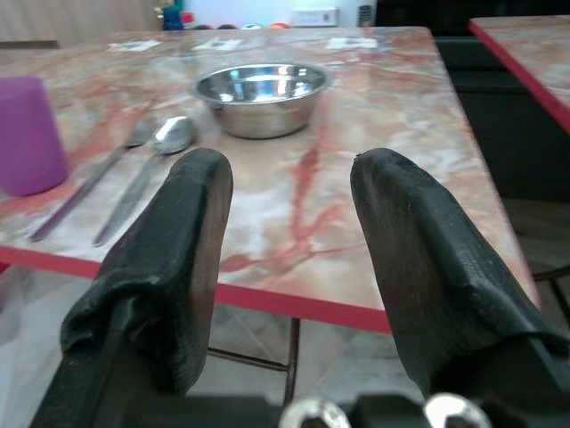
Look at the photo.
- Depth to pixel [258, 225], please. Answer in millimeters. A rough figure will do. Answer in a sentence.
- The camera is 255 mm from pixel [258, 225].
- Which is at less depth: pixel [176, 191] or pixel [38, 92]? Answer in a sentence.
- Pixel [176, 191] is closest.
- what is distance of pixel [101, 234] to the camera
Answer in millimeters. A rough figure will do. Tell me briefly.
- Close to 255 mm.
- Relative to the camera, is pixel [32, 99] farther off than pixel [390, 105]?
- nope
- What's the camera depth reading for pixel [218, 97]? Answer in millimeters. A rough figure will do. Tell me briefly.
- 392 mm or so.
